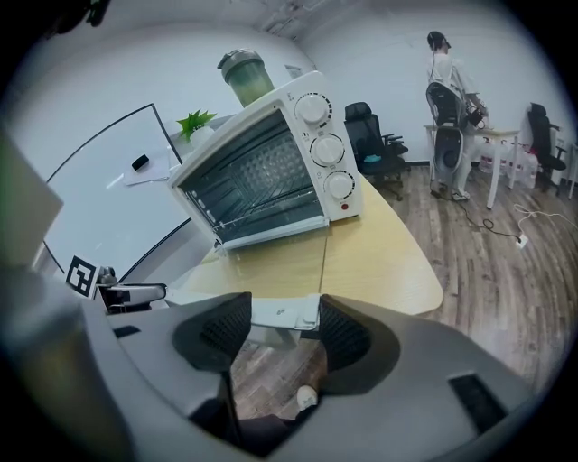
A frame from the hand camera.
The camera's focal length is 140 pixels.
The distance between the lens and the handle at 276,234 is 31.5 cm.
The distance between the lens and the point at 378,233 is 21.4 cm.
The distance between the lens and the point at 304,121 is 17.0 cm.
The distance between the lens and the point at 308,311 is 9.6 cm.
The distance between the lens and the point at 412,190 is 145.1 cm.
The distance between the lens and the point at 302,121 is 17.1 cm.
